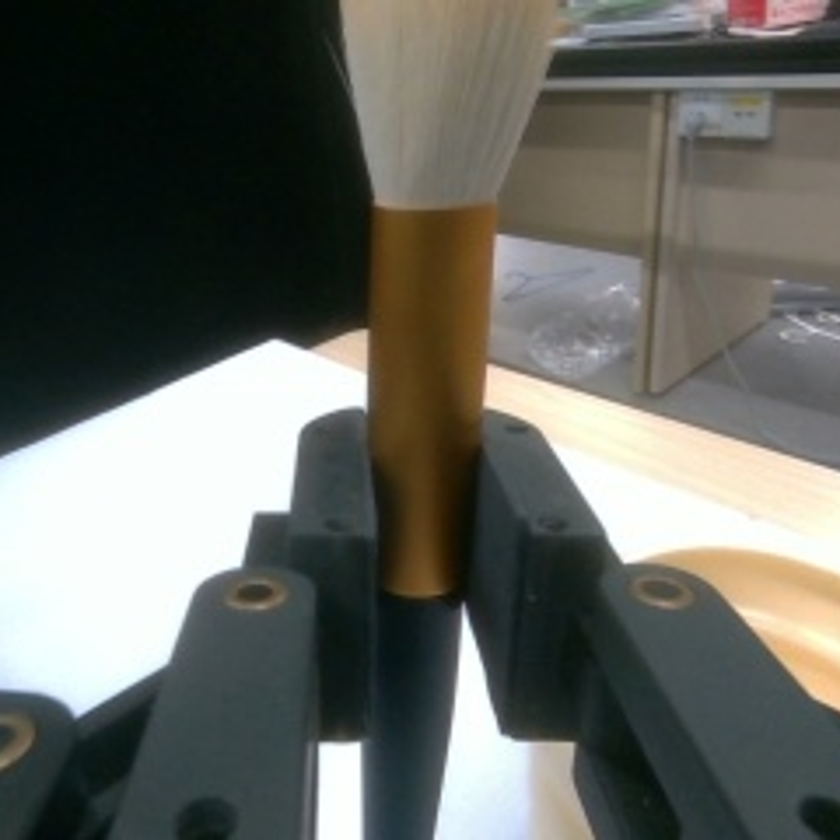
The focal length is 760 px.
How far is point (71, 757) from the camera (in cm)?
5.7
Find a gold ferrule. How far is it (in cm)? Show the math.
Position in the image: (432, 243)
Endpoints: (424, 597), (434, 212)
Size in the image = sqrt((434 - 424)**2 + (597 - 212)**2) = 385 px
Physical size ~ 4.7 cm
Distance from the camera = focal length * physical size / size in the image = 760 * 4.7 / 385 = 9.3 cm
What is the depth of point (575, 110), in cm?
170.2
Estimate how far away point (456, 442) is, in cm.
9.3
